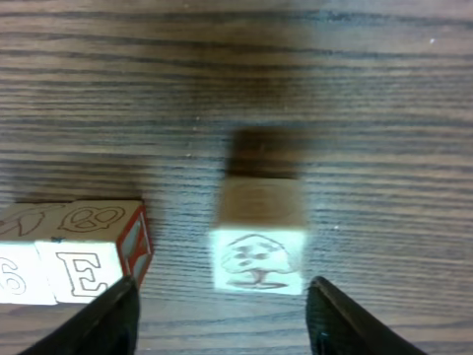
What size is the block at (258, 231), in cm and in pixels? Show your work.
Actual size ≈ 4.1 cm
Edge pixels: (255, 291), (262, 179)
Size in the image = sqrt((262 - 255)^2 + (291 - 179)^2) = 112 px
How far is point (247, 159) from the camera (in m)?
0.121
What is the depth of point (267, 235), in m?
0.099
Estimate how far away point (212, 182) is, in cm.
12.7
